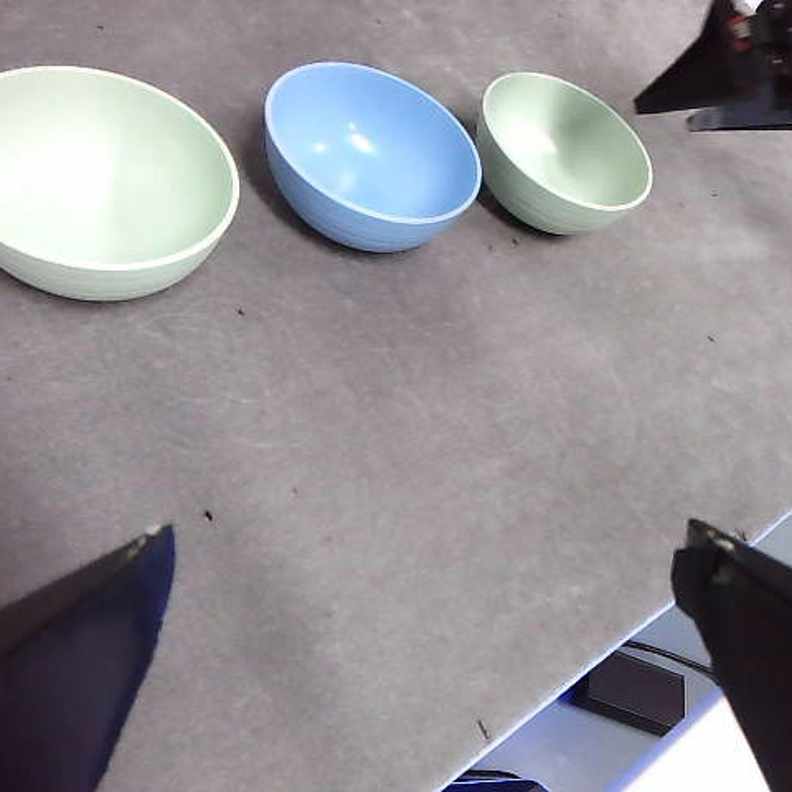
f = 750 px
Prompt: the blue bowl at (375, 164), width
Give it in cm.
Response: 13.7 cm

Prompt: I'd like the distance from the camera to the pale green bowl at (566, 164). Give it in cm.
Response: 60.1 cm

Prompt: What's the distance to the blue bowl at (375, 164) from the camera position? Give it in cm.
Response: 50.6 cm

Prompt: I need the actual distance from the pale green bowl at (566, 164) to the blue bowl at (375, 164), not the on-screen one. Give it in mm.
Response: 177 mm

